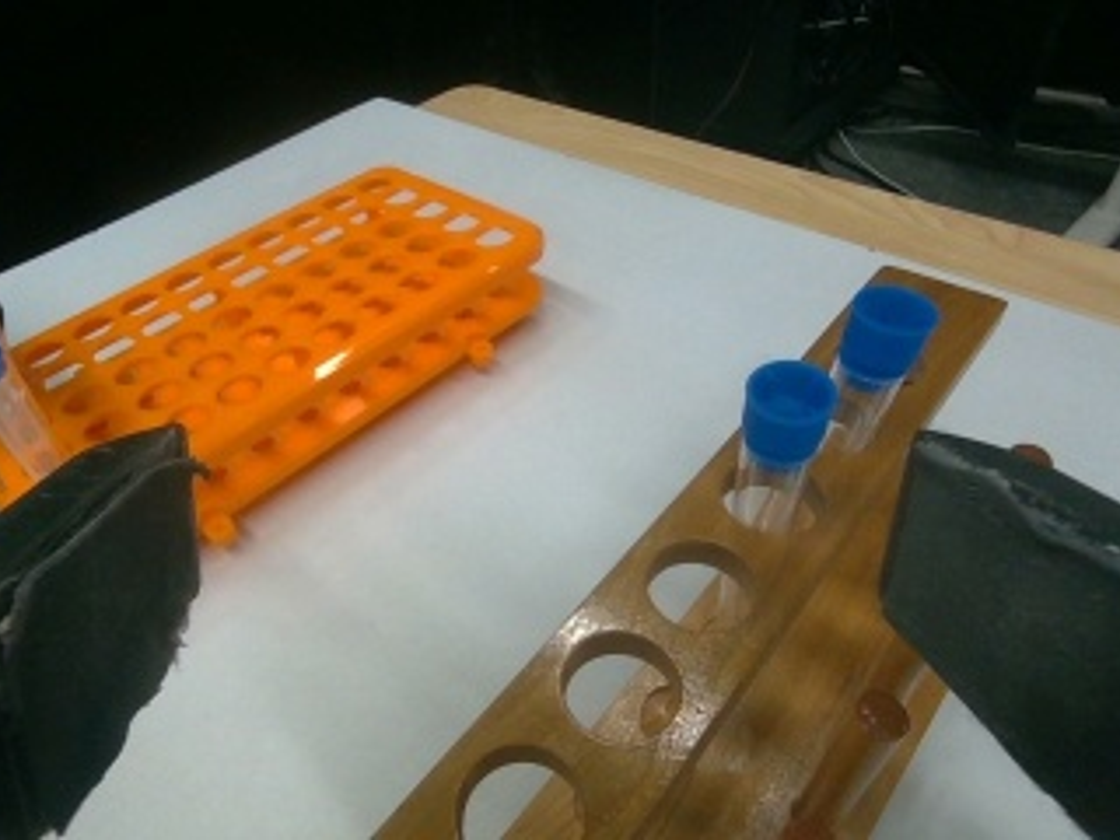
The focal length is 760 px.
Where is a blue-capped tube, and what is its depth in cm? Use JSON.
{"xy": [789, 386], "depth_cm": 14.6}
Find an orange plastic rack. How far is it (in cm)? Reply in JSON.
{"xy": [285, 334], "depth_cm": 30.9}
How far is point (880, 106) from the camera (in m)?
1.864
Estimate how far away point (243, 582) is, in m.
0.282
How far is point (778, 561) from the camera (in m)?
0.162
